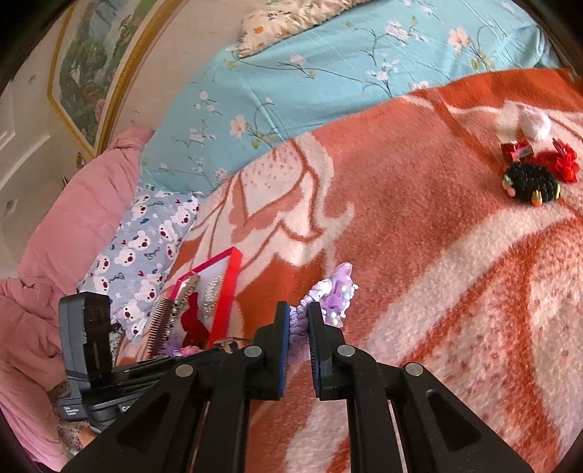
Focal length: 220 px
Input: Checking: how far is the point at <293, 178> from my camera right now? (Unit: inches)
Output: Approximately 18 in
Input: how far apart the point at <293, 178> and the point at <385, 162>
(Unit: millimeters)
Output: Approximately 213 mm
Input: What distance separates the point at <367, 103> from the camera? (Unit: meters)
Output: Approximately 0.38 m
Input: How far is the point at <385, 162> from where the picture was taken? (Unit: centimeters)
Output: Approximately 31 cm
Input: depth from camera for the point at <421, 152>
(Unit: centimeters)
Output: Approximately 27 cm
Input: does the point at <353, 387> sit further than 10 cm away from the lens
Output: No
